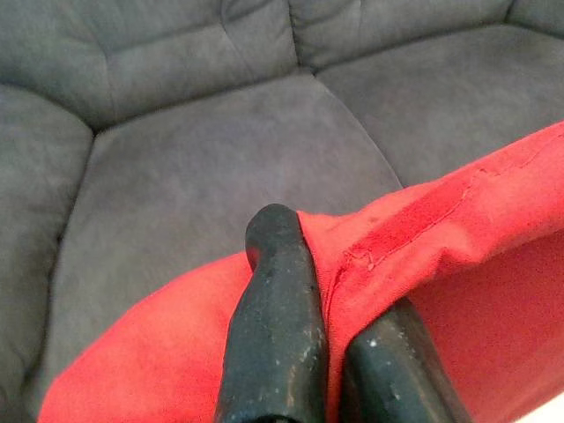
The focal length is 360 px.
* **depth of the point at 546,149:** 7.0 cm
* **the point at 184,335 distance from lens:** 8.7 cm
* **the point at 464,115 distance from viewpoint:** 53.0 cm
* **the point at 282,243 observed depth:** 7.1 cm
